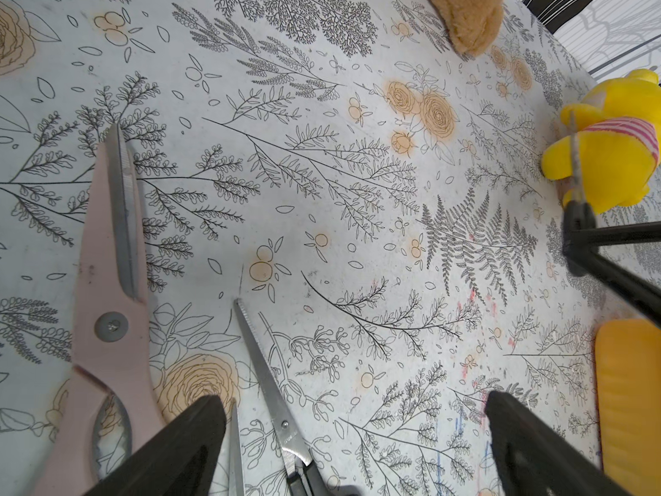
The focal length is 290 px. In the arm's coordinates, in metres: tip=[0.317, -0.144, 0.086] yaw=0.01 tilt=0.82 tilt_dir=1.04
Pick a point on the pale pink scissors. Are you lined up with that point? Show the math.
Pale pink scissors: pixel (109, 343)
Where the gripper would land if lowered straight down: (282, 366)
Offset right in the image ≈ -0.078 m
Offset up in the image ≈ 0.016 m
Image right, in the arm's axes = (cos(yaw), sin(yaw)) = (cos(0.01), sin(0.01)) = (1.000, 0.010)
Image up, in the arm's axes = (-sin(yaw), cos(yaw)) = (-0.010, 1.000)
Move = offset right * image right + offset up * image up = -0.078 * (1.000, 0.010) + 0.016 * (-0.010, 1.000) = (-0.078, 0.015) m
Target = tip + move = (0.317, -0.144) + (-0.078, 0.015) = (0.239, -0.129) m
Length of the move = sqrt((-0.078)^2 + 0.015^2) = 0.079 m
Lined up (within 0.02 m)? 0.079 >= 0.02, so no
